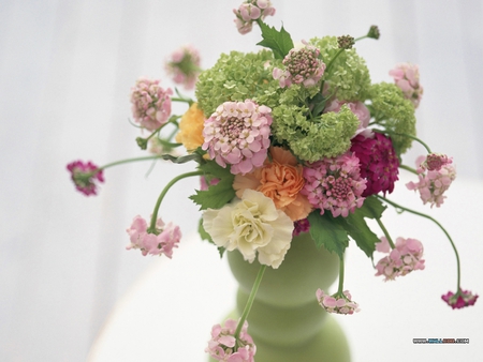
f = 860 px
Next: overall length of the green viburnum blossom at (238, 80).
~7 cm
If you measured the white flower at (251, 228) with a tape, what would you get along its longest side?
~7 cm
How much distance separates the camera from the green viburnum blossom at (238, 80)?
~68 cm
